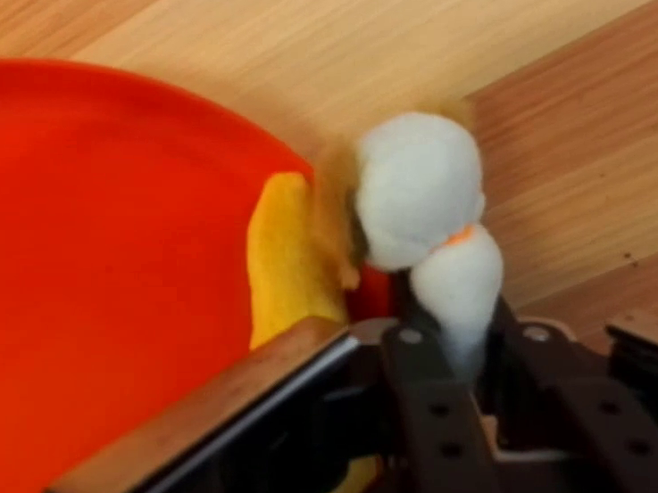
Q1. What's the depth to the carrot at (x=288, y=263) in mm?
A1. Approximately 152 mm.

Q2. dist the carrot at (x=288, y=263) to the surface at (x=631, y=238) in mm?
A2. Best guess: 91 mm.

Q3. How far back from the lens is the surface at (x=228, y=137) in mm?
A3. I'd say 170 mm.

Q4. Which one is closer up, the animal plush toy at (x=420, y=188) or the surface at (x=26, y=126)?
A4. That would be the animal plush toy at (x=420, y=188).

Q5. please estimate depth for the surface at (x=330, y=283)
(in mm)
A5. 155 mm, roughly.

Q6. Is the surface at (x=493, y=345) located more distant from the camera compared to the surface at (x=158, y=234)?
A6. No

Q7. From the surface at (x=26, y=126), how far is the animal plush toy at (x=420, y=188) in mm?
A7. I get 111 mm.

Q8. how far away is the surface at (x=631, y=238) from the camera in this shot
(in mm)
A8. 171 mm, roughly.

